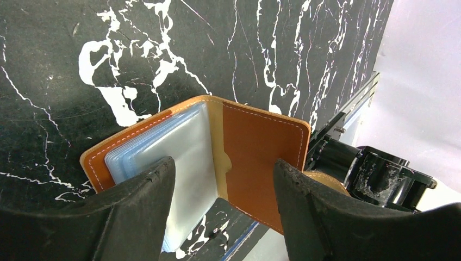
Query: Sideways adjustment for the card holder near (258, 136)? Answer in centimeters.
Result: 2.3 cm right
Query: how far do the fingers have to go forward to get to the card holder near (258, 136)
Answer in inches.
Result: 0.5 in
